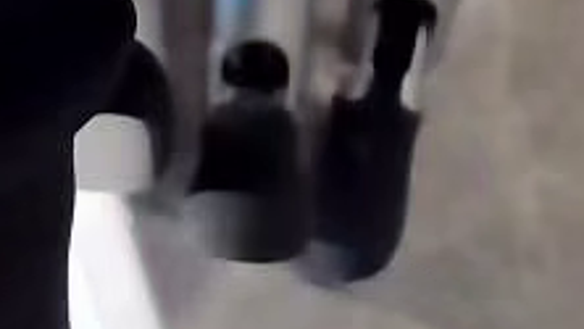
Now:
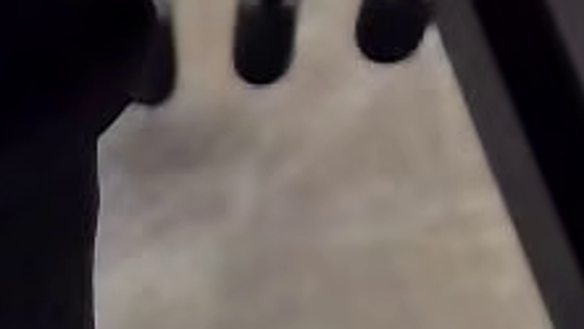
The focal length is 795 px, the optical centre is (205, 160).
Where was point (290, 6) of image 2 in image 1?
moved
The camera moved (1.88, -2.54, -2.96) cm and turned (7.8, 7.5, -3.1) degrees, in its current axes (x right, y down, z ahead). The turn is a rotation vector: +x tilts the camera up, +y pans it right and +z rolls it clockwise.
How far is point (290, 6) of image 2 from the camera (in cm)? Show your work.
Match in image 1: it moved, so can't triangulate
Estimated depth ≈ 17.3 cm
